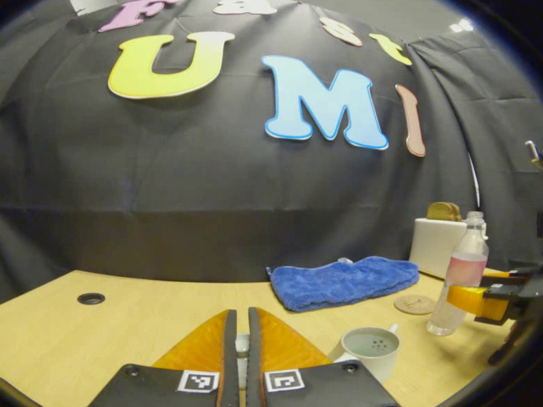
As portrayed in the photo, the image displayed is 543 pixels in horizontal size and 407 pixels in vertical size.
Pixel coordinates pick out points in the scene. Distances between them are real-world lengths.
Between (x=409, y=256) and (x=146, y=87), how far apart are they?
0.933 m

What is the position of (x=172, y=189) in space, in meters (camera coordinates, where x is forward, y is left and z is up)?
(0.440, 0.210, 0.037)

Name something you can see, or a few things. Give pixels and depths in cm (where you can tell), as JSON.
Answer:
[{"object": "coaster", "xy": [414, 303], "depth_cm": 31.6}, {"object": "small teapot lid", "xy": [242, 343]}]

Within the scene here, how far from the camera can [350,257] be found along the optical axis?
0.557m

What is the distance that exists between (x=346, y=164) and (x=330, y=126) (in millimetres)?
119

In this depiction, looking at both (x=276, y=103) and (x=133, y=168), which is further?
(x=276, y=103)

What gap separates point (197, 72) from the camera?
0.442 m

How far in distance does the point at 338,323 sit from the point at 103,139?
2.086ft

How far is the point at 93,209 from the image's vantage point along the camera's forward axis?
383mm

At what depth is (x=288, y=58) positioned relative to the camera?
0.536 metres

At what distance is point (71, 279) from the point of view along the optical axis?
31.9 cm

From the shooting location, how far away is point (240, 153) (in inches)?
18.99

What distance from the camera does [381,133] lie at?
583 millimetres

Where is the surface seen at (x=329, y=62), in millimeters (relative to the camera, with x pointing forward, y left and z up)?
(570, -211, 518)

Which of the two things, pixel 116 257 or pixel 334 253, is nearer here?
pixel 116 257

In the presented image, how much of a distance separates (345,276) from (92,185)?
2.033ft

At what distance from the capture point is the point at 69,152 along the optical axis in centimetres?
35.5
